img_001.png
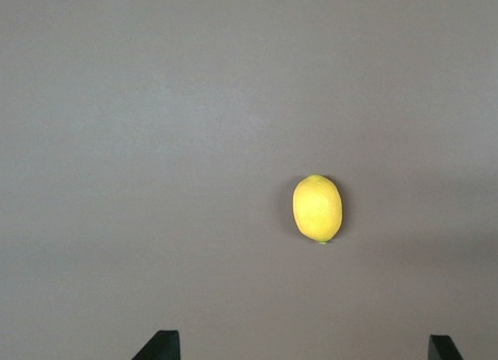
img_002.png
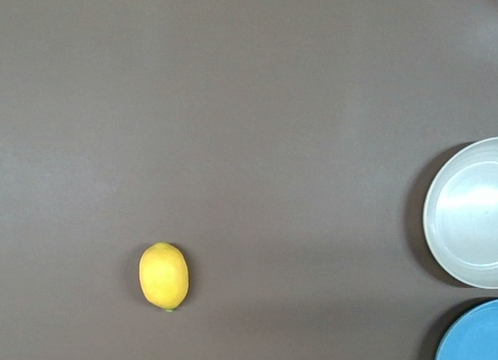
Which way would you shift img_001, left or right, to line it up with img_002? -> Left
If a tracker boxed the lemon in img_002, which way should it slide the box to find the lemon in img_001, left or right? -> Right
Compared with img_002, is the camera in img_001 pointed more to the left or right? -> Left
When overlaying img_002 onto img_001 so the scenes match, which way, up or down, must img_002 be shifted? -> Up
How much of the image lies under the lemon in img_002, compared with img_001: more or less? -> Less
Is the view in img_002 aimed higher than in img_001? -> Yes
